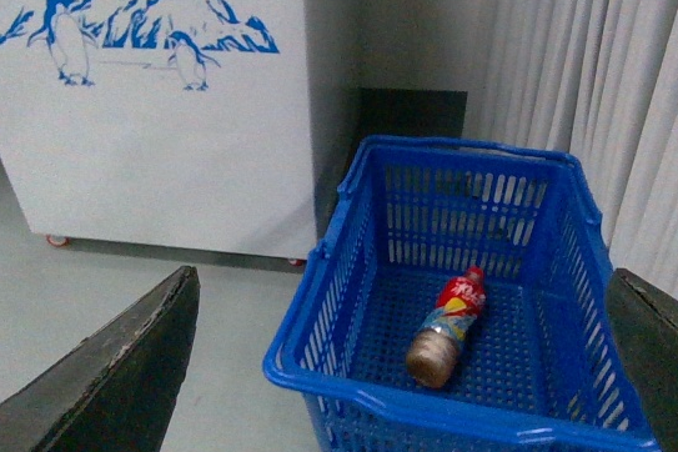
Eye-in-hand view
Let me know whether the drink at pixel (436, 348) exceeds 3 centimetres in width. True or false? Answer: true
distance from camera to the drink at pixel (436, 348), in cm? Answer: Somewhere near 64.1 centimetres.
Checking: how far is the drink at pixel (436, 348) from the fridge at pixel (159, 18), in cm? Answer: Estimated: 53.8 centimetres.
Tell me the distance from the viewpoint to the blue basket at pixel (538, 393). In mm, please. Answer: 633 millimetres, roughly.
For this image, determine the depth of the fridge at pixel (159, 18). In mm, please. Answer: It's 597 millimetres away.
